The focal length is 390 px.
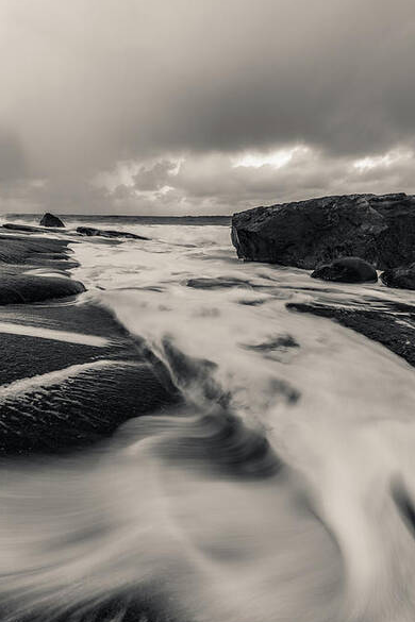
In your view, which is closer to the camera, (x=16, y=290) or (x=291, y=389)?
(x=291, y=389)

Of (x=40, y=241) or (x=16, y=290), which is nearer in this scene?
(x=16, y=290)

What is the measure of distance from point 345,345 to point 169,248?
12.1 metres

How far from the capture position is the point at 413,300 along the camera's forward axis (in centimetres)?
601

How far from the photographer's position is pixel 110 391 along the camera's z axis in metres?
2.64

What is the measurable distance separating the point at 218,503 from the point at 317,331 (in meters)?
2.94

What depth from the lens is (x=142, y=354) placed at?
3.44 meters

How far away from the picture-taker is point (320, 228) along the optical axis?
9.19 meters

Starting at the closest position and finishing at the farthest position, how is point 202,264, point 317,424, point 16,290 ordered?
point 317,424 → point 16,290 → point 202,264

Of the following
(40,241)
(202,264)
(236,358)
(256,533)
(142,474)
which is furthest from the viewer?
(40,241)

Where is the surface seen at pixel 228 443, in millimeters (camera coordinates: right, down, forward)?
(130, 855, 2410)

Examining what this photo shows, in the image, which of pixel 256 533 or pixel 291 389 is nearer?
pixel 256 533

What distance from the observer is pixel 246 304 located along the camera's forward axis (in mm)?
5525

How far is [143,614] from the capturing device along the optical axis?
1.22 m

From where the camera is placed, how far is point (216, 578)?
56.1 inches

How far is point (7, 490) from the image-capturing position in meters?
1.71

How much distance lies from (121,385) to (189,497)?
112cm

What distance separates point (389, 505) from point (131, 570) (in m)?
1.38

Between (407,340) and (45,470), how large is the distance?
360 cm

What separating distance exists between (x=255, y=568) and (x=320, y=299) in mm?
4900

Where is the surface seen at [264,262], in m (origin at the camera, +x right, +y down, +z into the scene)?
(1.43, -1.21, 10.08)

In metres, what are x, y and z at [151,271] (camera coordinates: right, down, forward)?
(-1.23, -0.83, 8.49)

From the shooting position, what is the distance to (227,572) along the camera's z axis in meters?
1.48
